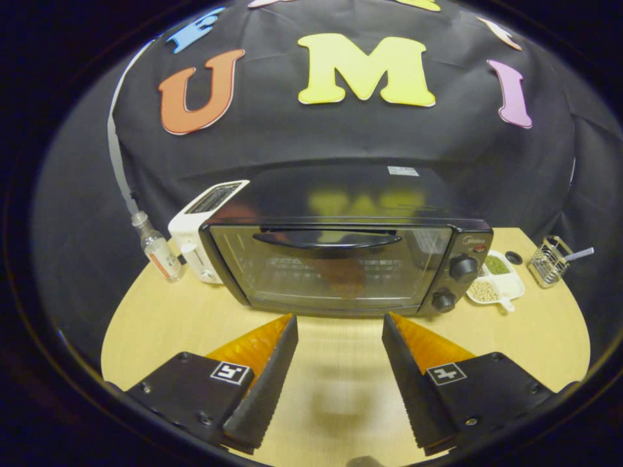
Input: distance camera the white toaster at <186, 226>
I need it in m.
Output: 0.308 m.
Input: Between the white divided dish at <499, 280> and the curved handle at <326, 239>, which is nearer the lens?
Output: The curved handle.
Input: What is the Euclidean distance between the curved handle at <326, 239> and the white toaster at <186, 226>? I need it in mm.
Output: 255 mm.
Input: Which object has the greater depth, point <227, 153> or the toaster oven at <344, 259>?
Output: Point <227, 153>.
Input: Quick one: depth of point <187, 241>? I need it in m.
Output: 0.318 m.
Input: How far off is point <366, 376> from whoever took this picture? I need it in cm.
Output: 20.3 cm.
